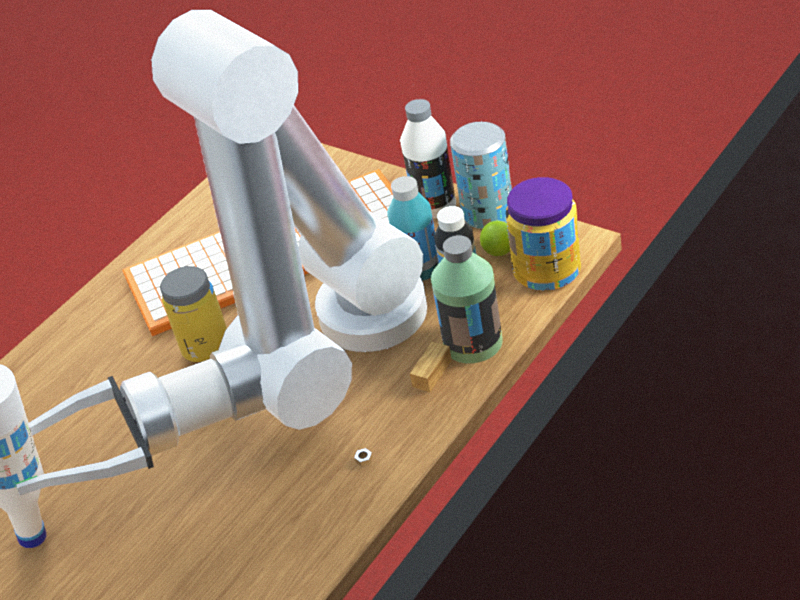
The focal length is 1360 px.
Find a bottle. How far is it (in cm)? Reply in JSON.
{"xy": [466, 303], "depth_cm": 146.4}
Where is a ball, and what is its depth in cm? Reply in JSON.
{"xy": [495, 238], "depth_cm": 162.2}
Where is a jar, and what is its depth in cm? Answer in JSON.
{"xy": [193, 312], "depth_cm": 153.4}
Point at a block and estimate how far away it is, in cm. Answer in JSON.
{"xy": [430, 366], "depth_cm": 150.0}
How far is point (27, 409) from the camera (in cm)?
158.0
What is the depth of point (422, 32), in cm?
374.8
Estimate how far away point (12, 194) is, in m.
3.477
